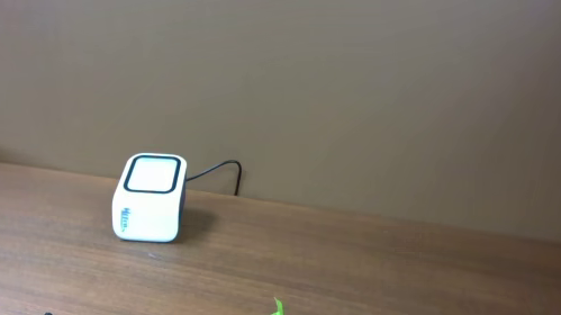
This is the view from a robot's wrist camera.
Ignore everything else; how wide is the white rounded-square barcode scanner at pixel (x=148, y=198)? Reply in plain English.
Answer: I'd say 9.3 centimetres.
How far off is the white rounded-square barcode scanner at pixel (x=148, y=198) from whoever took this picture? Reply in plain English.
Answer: 48.2 centimetres, roughly.
